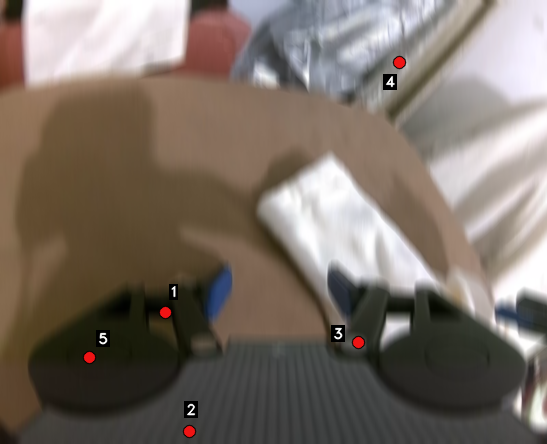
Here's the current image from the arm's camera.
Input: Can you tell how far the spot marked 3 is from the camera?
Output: approx. 63 millimeters
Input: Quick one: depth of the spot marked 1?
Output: approx. 91 millimeters
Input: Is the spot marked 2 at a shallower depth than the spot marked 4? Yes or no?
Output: yes
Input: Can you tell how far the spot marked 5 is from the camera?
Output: approx. 47 millimeters
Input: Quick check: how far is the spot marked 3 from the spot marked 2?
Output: approx. 49 millimeters
